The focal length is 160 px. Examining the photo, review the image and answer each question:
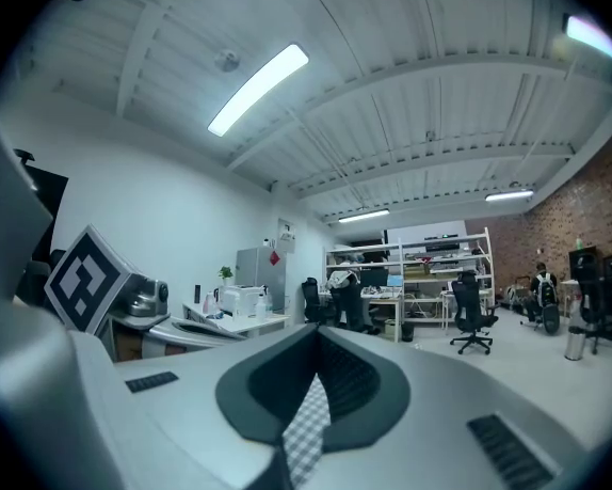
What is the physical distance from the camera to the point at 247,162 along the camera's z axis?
7.714ft

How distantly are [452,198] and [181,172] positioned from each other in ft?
15.97

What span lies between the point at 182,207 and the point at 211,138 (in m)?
1.00

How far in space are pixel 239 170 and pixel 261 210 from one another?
0.76 metres

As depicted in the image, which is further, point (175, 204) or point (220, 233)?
point (220, 233)

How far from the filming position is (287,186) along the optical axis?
3.01 metres

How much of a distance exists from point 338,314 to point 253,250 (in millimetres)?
1405

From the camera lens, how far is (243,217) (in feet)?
7.82

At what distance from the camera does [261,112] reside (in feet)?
4.84

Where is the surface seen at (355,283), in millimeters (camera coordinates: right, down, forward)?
(629, 490, 1935)

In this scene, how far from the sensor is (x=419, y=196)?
3.01 meters

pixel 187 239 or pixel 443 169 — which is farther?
pixel 443 169

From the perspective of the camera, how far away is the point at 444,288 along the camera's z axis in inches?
99.52

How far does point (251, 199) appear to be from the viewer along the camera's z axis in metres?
2.52

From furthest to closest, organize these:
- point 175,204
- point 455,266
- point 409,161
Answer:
point 455,266, point 409,161, point 175,204

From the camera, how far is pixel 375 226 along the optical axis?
13.229 feet

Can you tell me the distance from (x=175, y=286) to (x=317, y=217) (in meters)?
3.48

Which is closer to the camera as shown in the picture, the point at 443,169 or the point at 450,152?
the point at 450,152

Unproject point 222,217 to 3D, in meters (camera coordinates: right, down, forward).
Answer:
(-1.170, -0.389, 2.097)

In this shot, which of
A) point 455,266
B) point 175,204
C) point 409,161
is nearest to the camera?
point 175,204

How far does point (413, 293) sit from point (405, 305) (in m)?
0.34

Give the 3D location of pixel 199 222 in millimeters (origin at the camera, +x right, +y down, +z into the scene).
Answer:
(-1347, -287, 1834)

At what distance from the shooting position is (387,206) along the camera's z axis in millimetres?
3523
